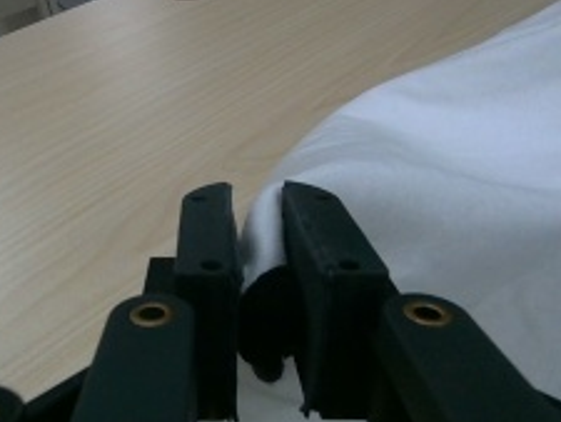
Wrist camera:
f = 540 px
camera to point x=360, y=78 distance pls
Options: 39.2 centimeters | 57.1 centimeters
39.2 centimeters
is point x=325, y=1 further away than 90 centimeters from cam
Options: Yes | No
No
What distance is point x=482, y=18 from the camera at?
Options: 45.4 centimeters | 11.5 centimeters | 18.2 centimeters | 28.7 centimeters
45.4 centimeters
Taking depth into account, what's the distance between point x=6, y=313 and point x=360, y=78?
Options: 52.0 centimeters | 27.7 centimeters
27.7 centimeters
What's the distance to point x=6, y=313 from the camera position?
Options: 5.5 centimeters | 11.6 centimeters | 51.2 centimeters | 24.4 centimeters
24.4 centimeters
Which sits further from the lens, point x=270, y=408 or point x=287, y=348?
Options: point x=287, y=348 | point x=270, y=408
point x=270, y=408
